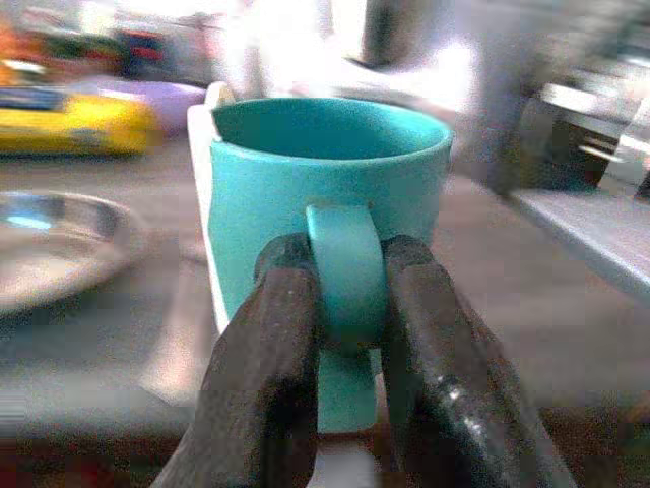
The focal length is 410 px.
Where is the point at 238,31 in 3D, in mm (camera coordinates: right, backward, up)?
(-155, -739, 371)

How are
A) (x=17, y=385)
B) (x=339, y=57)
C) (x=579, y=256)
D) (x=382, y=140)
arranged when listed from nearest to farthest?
(x=382, y=140), (x=17, y=385), (x=579, y=256), (x=339, y=57)

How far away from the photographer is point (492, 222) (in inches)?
18.29

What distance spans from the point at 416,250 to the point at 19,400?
228mm

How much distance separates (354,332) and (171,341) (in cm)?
20.2

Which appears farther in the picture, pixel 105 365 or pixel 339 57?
pixel 339 57

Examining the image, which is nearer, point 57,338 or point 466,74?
point 57,338

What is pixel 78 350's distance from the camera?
0.235 metres

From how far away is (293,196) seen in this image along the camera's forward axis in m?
0.092

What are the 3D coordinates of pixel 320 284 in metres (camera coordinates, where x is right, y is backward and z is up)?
(-0.001, -0.076, -0.009)

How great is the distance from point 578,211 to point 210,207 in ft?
1.838

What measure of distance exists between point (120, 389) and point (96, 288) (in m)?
0.095

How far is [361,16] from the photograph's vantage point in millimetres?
569

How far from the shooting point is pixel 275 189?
9.2 cm

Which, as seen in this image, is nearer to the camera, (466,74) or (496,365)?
(496,365)

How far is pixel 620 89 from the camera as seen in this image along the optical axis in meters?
0.602

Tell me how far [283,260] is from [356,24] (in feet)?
1.929

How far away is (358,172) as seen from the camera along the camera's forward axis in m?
0.089

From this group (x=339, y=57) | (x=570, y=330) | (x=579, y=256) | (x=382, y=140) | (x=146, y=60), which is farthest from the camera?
(x=146, y=60)

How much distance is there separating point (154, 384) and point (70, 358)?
0.054 m

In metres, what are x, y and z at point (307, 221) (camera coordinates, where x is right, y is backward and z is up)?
(-0.004, -0.089, 0.004)

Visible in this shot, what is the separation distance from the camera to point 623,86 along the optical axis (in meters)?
0.599

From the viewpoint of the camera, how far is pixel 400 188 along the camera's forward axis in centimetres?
9.6
